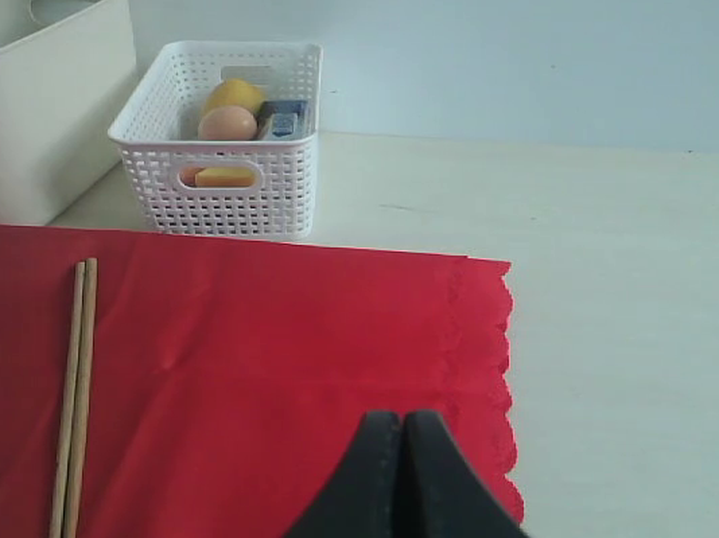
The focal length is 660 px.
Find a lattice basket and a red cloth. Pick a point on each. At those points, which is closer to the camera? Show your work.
Lattice basket: pixel (177, 69), depth ≈ 63.3 cm
Red cloth: pixel (245, 354), depth ≈ 41.7 cm
Depths: 41.7 < 63.3
Closer to the camera: red cloth
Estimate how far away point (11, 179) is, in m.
0.487
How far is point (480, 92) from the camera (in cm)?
64.9
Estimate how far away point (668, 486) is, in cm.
35.5
